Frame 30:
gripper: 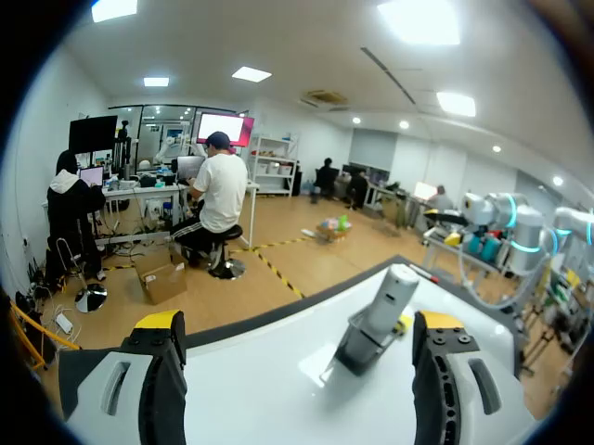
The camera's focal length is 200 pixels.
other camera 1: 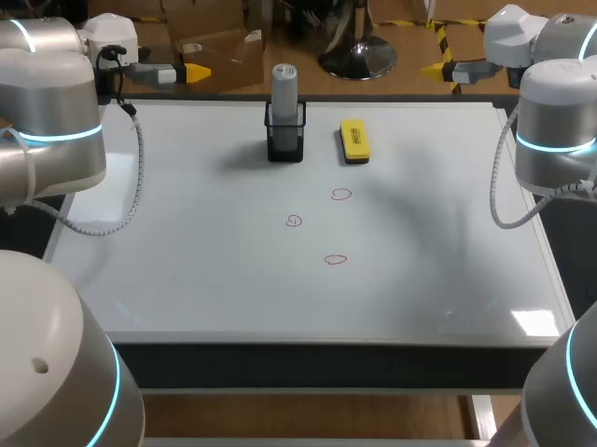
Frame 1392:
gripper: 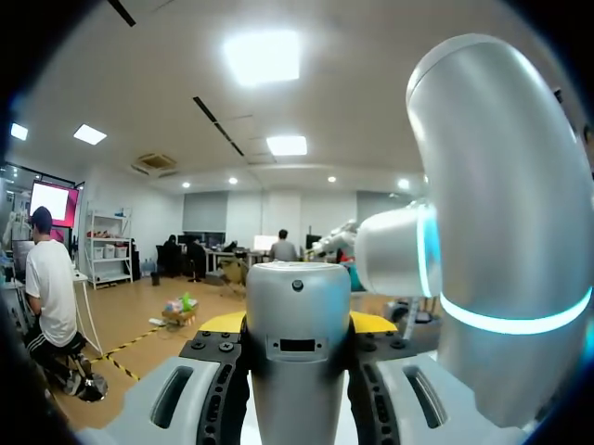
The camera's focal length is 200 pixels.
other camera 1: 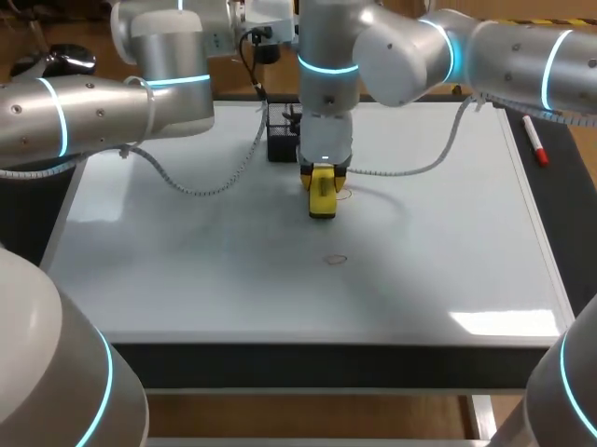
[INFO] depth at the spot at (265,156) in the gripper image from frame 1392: 3.38 m
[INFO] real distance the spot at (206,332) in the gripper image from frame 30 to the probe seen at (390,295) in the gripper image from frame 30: 0.31 m
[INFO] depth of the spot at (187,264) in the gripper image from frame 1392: 4.37 m
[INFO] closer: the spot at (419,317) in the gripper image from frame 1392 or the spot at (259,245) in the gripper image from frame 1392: the spot at (419,317) in the gripper image from frame 1392
